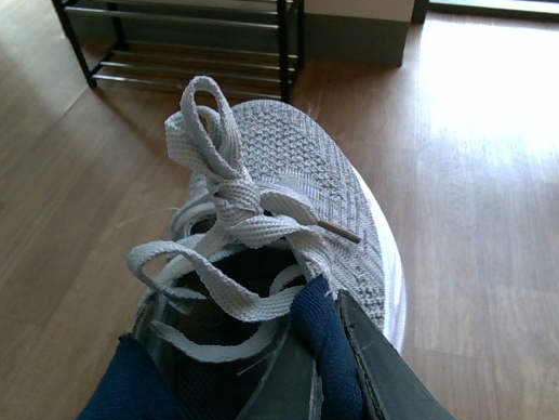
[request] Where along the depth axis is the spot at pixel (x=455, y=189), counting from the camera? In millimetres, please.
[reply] 809 mm
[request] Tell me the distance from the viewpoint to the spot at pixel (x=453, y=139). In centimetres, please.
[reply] 90.8 cm
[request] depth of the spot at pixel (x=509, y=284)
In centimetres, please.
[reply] 66.9 cm
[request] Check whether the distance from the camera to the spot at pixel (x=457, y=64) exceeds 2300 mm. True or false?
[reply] false
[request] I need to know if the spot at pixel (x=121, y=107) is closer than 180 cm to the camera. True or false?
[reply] true
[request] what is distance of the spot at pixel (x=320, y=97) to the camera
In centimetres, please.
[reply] 101.0 cm
